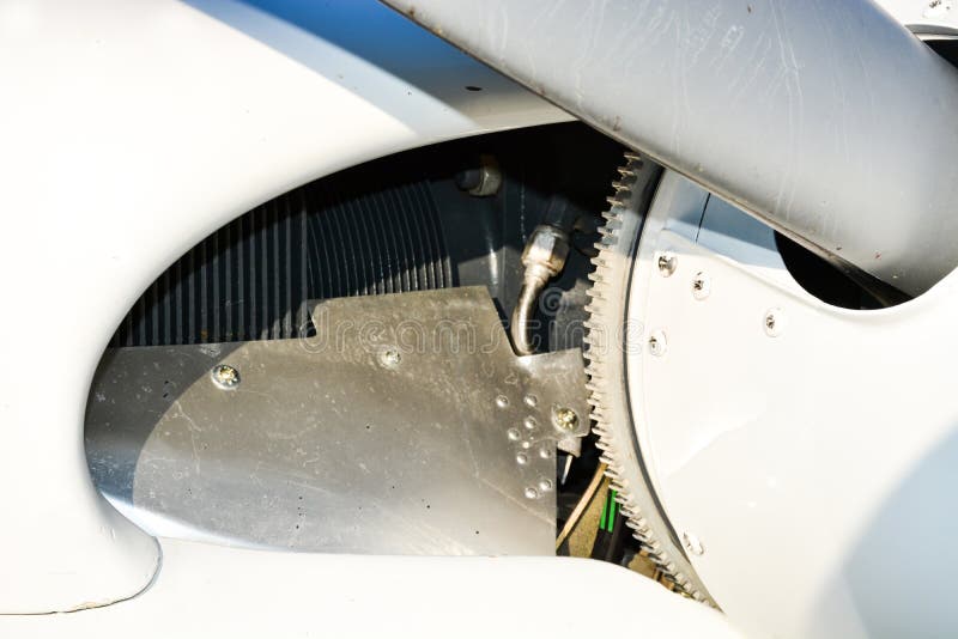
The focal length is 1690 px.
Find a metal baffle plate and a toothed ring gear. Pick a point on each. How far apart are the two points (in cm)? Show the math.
Metal baffle plate: pixel (341, 434), depth: about 97.8 cm
Toothed ring gear: pixel (614, 372), depth: about 91.8 cm
Offset across the image: about 15.8 cm
Depth offset = 97.8 - 91.8 = 6.0 cm
Straight-line distance = sqrt(offset across the image^2 + depth offset^2) = sqrt(15.8^2 + 6.0^2) = 16.9 cm
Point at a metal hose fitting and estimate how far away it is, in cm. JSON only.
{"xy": [537, 279], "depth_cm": 105.0}
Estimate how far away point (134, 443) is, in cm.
91.8
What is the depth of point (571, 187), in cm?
108.3
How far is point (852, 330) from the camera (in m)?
0.78
